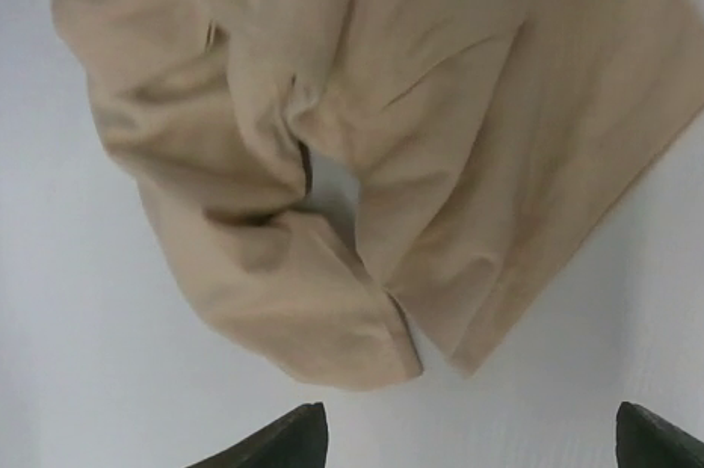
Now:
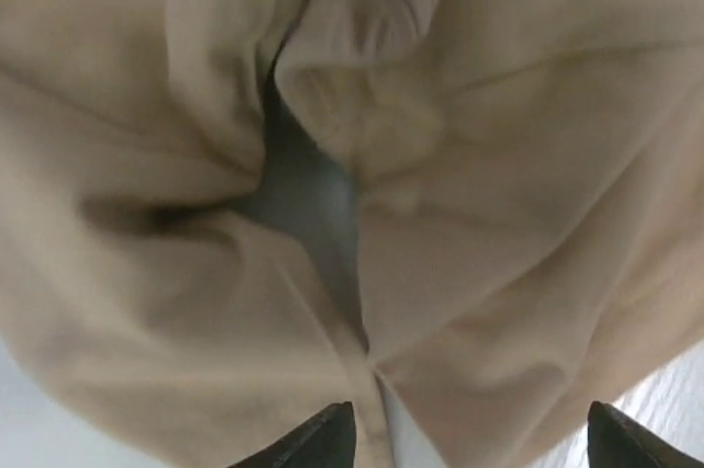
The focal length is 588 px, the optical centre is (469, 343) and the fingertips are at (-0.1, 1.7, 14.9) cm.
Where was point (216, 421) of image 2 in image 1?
[298, 333]
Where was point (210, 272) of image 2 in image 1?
[280, 246]
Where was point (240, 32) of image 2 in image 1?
[267, 108]
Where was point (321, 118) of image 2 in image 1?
[325, 145]
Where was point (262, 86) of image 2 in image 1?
[291, 137]
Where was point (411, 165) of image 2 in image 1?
[381, 158]
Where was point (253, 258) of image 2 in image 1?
[300, 233]
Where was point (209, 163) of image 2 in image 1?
[275, 188]
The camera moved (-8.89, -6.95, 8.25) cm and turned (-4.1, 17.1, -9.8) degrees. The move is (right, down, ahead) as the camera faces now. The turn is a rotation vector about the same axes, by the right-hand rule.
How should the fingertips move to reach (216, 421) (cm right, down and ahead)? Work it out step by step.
Same point in image 1: (298, 333)
Lens distortion: small
Without the rotation = (298, 333) rotated by (4.1, -17.1, 9.8) degrees = (91, 236)
Disparity in y = 236 − 421 = -185 px
Pixels from centre = 236 − 343 = -107 px
Depth = (focal length × move down − pixels from centre × move ahead) ÷ disparity = (588 × (-6.95) − (-107) × 8.25) ÷ (-185) = (-4086.6 − (-882.75)) ÷ (-185) = -3203.85 ÷ (-185) = 17.3 cm
Right of the camera = (x − centre x) × depth ÷ focal length = (216 − 469) × 17.3 ÷ 588 = -7.4 cm
Down from the camera = (y − centre y) × depth ÷ focal length = (421 − 343) × 17.3 ÷ 588 = 2.3 cm
Offset = (right, down, depth) − fingertips = (-7.4, 2.3, 17.3) − (-0.1, 1.7, 14.9) = (-7.3, 0.6, 2.4) cm
If I closed now, would that point be between the fingertips? no
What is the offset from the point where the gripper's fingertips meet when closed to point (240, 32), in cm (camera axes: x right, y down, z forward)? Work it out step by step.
Same point in image 1: (267, 108)
Lens distortion: small
Without the rotation = (267, 108) rotated by (4.1, -17.1, 9.8) degrees = (89, -40)
Disparity in x = 89 − 240 = -151 px
Pixels from centre = 89 − 469 = -380 px
Depth = (focal length × move right − pixels from centre × move ahead) ÷ disparity = (588 × (-8.89) − (-380) × 8.25) ÷ (-151) = (-5227.32 − (-3135)) ÷ (-151) = -2092.32 ÷ (-151) = 13.9 cm
Right of the camera = (x − centre x) × depth ÷ focal length = (240 − 469) × 13.9 ÷ 588 = -5.4 cm
Down from the camera = (y − centre y) × depth ÷ focal length = (32 − 343) × 13.9 ÷ 588 = -7.4 cm
Offset = (right, down, depth) − fingertips = (-5.4, -7.4, 13.9) − (-0.1, 1.7, 14.9) = (-5.3, -9.1, -1.0) cm
If I closed now, would that point be between the fingertips? no
